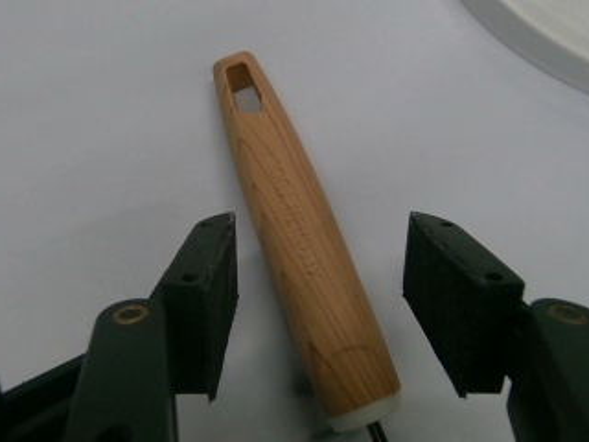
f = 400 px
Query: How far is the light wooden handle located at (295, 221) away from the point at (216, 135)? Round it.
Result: 2 inches
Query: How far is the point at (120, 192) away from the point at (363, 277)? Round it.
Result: 3 inches
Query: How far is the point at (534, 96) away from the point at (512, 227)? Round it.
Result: 2 inches
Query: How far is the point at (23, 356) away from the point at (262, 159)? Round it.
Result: 4 inches
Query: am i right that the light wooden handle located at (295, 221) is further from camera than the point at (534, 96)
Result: No
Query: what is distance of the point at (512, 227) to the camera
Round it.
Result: 6 inches
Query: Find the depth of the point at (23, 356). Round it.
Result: 5 inches
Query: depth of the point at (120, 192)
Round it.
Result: 5 inches
